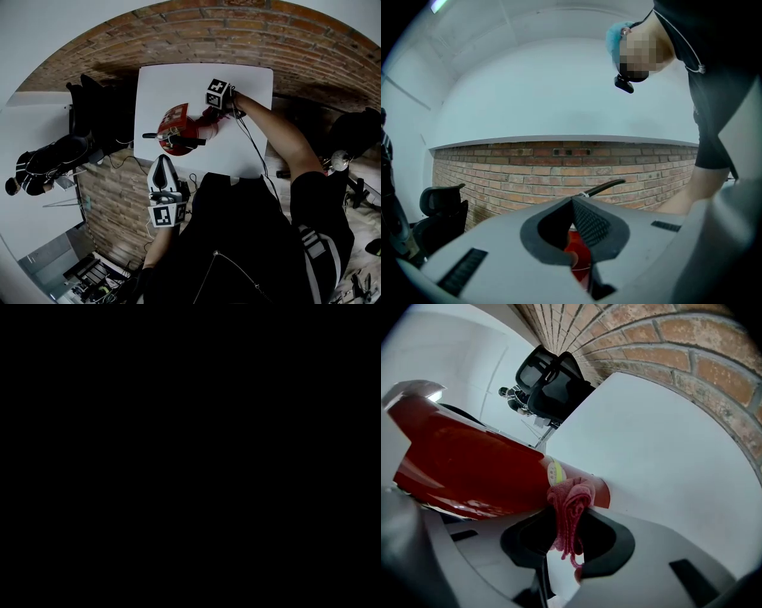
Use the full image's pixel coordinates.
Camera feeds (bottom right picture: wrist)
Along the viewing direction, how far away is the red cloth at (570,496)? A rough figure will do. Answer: 4 inches
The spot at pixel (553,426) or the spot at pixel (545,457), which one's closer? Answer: the spot at pixel (545,457)
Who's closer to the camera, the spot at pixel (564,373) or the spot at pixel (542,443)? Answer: the spot at pixel (564,373)
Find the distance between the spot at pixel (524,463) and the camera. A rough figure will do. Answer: 4 inches
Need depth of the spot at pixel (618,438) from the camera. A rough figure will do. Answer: 10 inches
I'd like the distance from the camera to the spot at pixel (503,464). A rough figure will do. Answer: 3 inches
